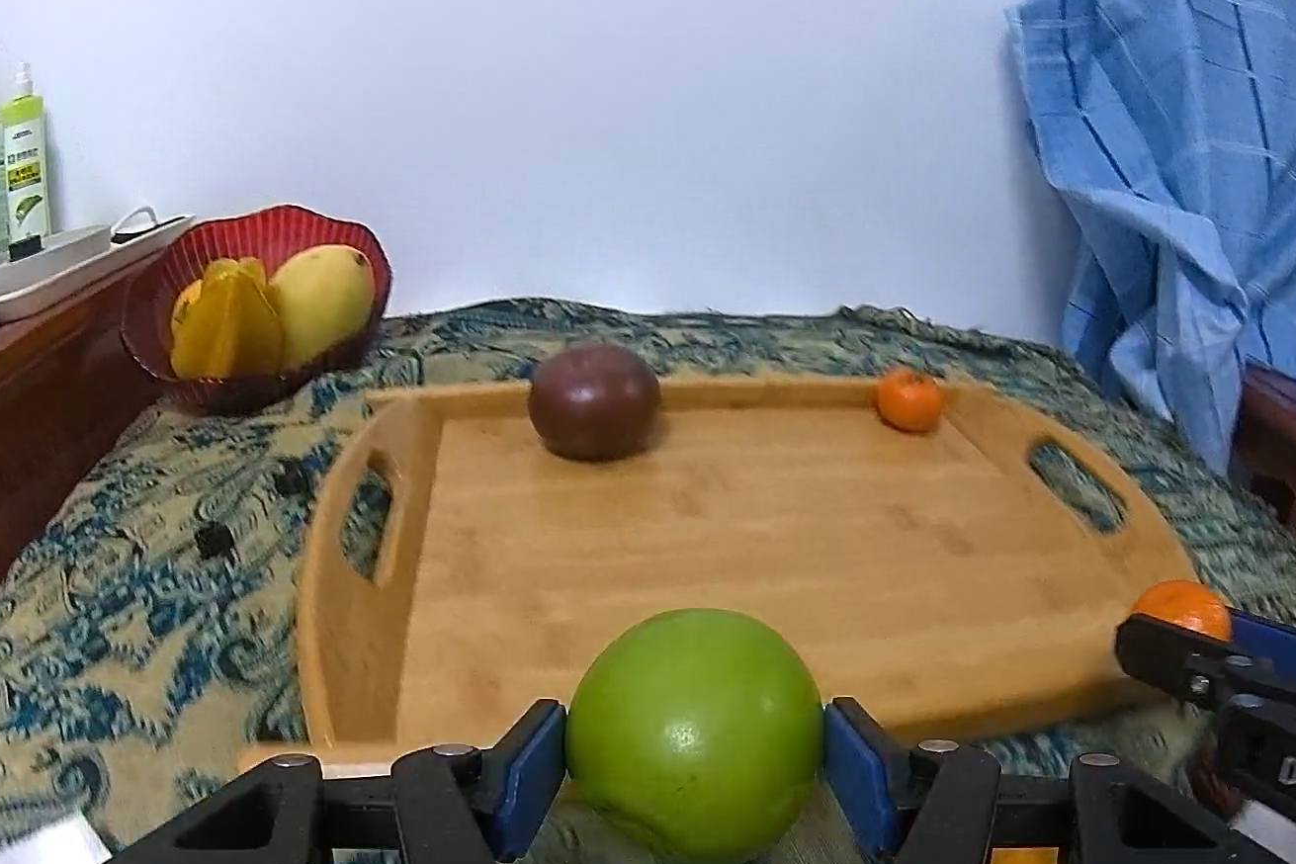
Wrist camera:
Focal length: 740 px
To centre the mango by extending the frame, which side should I extend, right or left? Format: JSON
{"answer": "left"}
Is `depth(the green apple) - depth(the starfruit)` negative or positive? Format: JSON
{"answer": "negative"}
Were the two exactly the same model, which would appear tinier in this gripper's view, the green apple or the starfruit? Format: JSON
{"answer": "the starfruit"}
Would the left arm have the shorter reach to the starfruit, if arms stood at the photo's left and right edges? Format: JSON
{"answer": "yes"}
